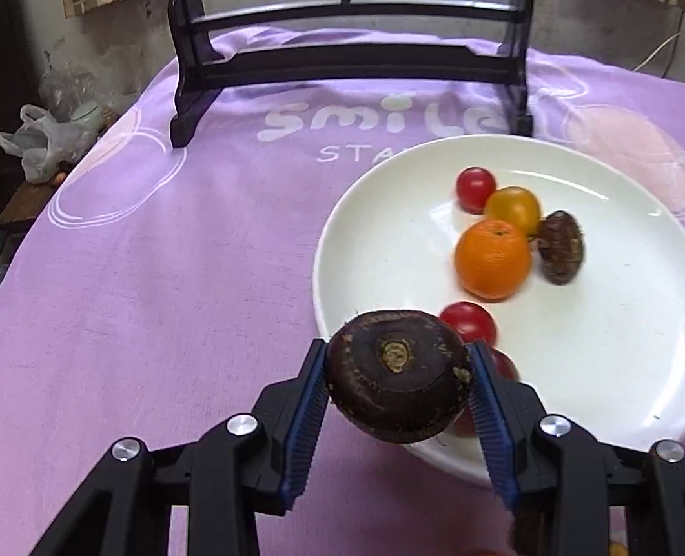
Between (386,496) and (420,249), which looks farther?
(420,249)

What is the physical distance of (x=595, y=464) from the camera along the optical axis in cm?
5.8

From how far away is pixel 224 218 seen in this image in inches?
11.12

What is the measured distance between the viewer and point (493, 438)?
0.266 feet

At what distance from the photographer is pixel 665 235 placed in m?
0.212

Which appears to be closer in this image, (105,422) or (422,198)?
(105,422)

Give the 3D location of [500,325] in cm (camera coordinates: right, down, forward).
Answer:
(8.9, 2.8, 21.2)

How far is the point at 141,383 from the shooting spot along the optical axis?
210mm

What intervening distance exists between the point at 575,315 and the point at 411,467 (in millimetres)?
132

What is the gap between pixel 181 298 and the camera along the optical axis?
0.243 meters

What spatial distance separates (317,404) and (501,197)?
18.5cm

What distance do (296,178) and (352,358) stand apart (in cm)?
22.2

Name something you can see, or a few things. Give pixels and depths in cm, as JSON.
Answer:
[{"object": "white plate", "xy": [629, 345], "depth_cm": 18.9}, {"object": "dark brown fruit", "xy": [398, 375], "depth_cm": 10.1}, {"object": "purple cloth", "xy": [145, 280], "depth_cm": 25.4}]

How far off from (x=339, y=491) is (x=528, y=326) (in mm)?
137

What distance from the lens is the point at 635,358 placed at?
7.20 inches

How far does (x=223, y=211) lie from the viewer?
286 millimetres

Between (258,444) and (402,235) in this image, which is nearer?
(258,444)

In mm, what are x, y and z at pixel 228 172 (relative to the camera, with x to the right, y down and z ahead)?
(-98, -86, 316)
